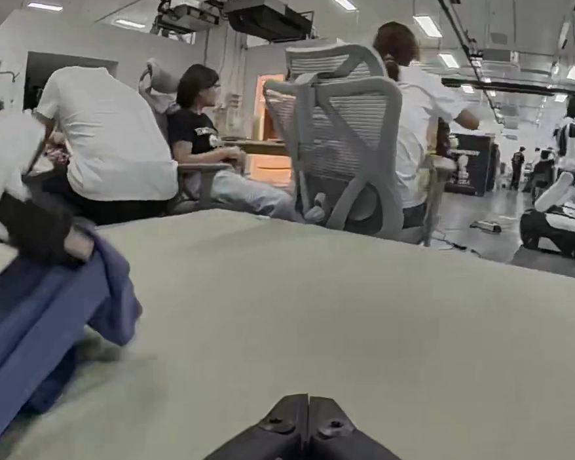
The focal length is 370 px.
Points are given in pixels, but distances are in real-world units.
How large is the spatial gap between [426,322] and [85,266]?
47.0 cm

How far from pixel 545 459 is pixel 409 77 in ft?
4.10

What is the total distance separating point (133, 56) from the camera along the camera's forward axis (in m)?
6.22

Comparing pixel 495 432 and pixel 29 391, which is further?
pixel 495 432

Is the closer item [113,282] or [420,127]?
[113,282]

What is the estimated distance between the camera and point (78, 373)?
0.35m

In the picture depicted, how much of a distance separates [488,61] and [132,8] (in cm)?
704.2

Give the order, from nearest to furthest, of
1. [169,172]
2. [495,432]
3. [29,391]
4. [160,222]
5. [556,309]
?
1. [29,391]
2. [495,432]
3. [556,309]
4. [160,222]
5. [169,172]

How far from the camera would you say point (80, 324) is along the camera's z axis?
303mm

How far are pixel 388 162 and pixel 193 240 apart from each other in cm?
58.2

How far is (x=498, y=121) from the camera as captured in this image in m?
6.23

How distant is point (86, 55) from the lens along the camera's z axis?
18.251 feet

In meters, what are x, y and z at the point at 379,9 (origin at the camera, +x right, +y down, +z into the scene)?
(1.742, -4.352, 6.372)

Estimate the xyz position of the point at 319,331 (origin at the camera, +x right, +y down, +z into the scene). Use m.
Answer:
(0.044, 0.139, 0.498)

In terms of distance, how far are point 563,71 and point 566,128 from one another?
4.29m

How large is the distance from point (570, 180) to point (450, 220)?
161.1 cm

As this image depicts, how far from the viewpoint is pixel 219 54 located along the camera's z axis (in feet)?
23.19

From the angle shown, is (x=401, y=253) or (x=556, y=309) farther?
(x=401, y=253)

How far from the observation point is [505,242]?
10.693ft

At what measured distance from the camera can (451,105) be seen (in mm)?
1242

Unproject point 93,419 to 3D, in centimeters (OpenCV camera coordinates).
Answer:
(-18.2, 17.2, 28.8)

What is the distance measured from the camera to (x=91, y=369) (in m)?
0.36

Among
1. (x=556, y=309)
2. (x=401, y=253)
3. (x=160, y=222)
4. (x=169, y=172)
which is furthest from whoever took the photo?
(x=169, y=172)
